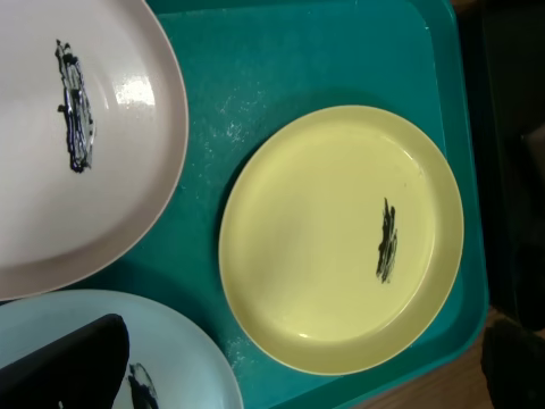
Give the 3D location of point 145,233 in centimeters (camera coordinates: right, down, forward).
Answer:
(-7.0, 1.6, 21.3)

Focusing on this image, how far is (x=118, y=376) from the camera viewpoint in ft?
0.313

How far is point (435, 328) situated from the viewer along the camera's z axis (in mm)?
300

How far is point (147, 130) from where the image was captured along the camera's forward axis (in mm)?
216

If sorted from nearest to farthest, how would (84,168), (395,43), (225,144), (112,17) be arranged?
(112,17)
(84,168)
(225,144)
(395,43)

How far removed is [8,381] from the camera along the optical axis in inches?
2.56

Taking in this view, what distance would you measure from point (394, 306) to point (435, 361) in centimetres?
6.0

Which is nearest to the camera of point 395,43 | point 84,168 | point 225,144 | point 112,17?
point 112,17

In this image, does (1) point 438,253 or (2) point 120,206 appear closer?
(2) point 120,206

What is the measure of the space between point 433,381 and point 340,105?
246 millimetres

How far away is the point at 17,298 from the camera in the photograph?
0.200 metres

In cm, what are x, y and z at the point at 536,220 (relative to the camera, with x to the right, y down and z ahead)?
(24.2, 1.5, 31.6)

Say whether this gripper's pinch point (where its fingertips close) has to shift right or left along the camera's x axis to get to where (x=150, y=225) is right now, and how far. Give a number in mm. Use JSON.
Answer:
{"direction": "left", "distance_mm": 75}

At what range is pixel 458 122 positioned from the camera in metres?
0.273

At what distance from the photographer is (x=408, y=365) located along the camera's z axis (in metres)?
0.287

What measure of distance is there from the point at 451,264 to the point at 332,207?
0.108 meters

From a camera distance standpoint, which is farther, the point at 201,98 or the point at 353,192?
the point at 353,192

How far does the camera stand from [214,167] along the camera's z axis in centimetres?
23.8

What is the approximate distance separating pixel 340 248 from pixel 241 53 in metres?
0.147

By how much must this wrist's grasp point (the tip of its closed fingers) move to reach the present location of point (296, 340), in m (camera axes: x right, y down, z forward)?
(0.010, 0.063, 0.166)

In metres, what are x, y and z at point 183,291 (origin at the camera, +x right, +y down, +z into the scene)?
(-0.056, 0.055, 0.241)

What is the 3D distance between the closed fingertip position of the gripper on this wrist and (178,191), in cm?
15.9

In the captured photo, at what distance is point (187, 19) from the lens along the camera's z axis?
225 mm

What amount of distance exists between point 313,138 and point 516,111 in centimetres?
19.0

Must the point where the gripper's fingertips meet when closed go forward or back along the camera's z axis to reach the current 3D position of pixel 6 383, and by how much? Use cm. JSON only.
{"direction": "back", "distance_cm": 3.1}

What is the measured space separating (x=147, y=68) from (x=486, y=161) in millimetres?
244

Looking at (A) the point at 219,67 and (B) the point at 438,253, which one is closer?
(A) the point at 219,67
